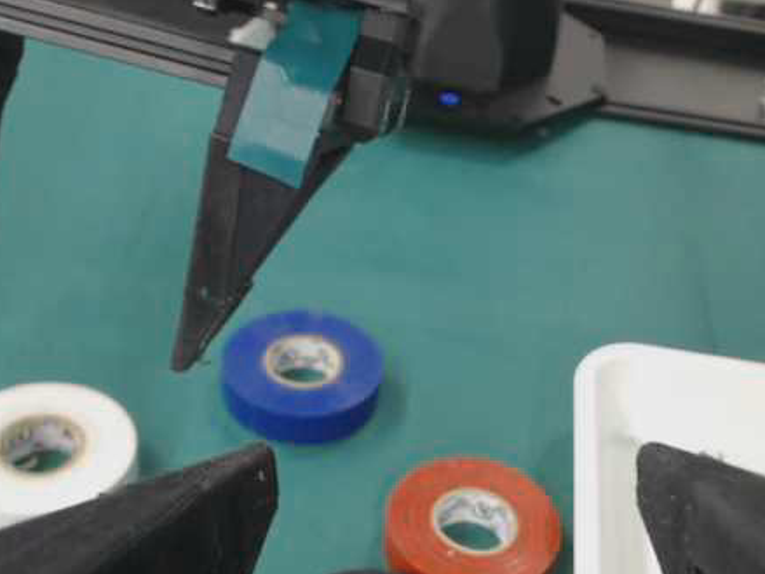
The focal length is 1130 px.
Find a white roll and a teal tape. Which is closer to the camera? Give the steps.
White roll: pixel (39, 447), depth ≈ 47.0 cm
Teal tape: pixel (302, 67), depth ≈ 29.5 cm
Depths: 29.5 < 47.0
Closer: teal tape
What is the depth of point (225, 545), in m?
0.131
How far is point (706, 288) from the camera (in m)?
0.631
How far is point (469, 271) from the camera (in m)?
0.608
